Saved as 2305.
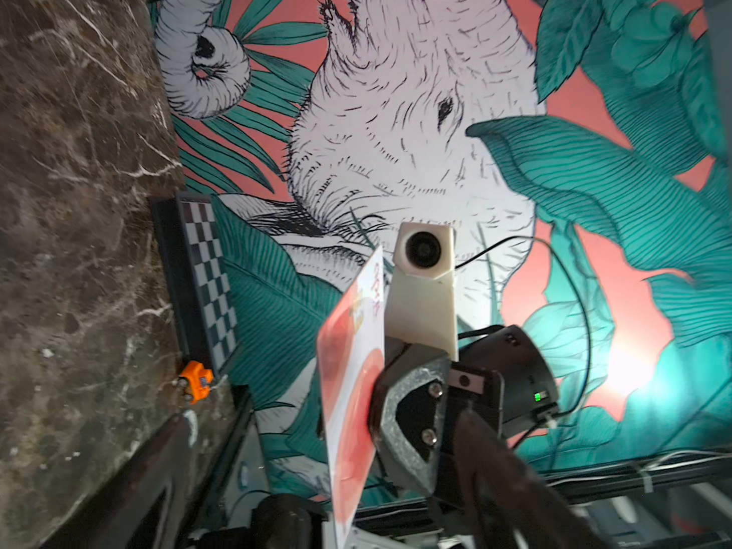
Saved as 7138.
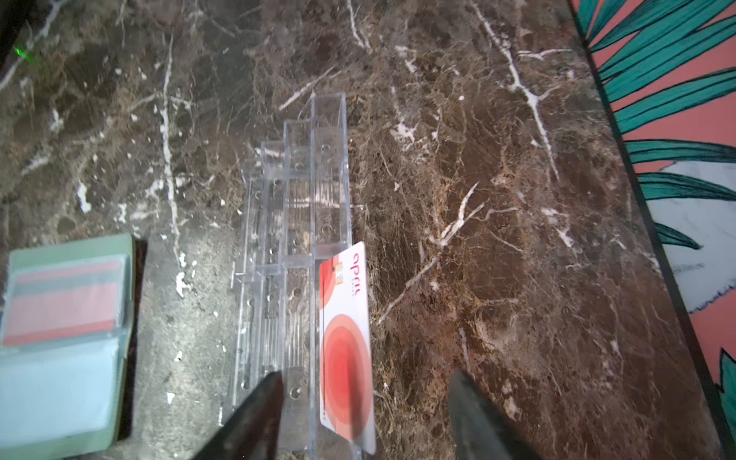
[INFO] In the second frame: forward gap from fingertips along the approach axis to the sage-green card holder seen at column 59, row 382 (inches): 2.9
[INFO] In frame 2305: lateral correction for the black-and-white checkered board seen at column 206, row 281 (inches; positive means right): -6.1
